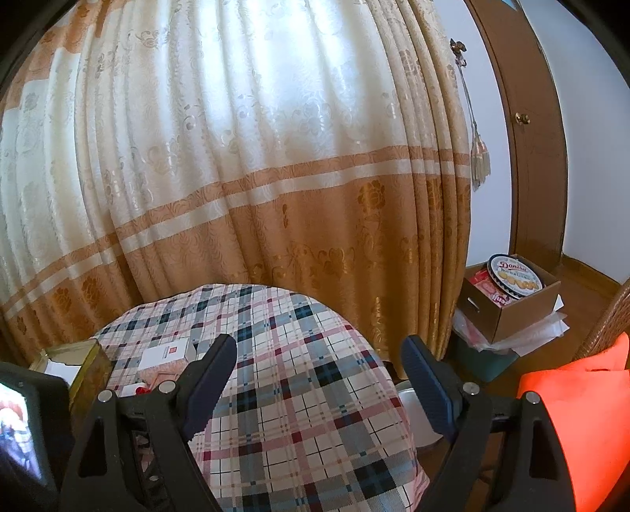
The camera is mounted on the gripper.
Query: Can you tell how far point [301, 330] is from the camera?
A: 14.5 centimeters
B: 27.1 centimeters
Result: B: 27.1 centimeters
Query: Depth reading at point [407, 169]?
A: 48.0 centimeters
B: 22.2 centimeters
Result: A: 48.0 centimeters
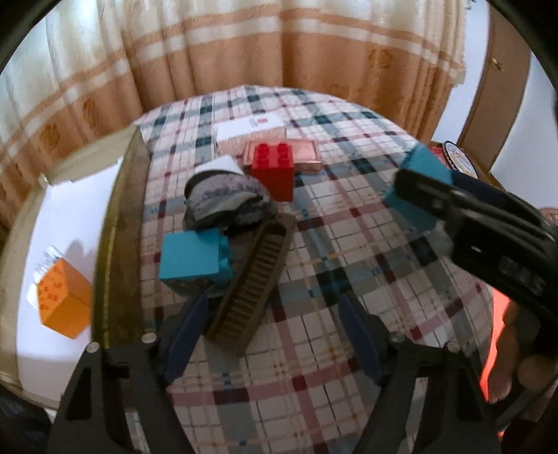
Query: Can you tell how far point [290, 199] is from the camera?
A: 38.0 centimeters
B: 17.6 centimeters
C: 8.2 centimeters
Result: B: 17.6 centimeters
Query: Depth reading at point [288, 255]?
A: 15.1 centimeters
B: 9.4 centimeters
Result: A: 15.1 centimeters
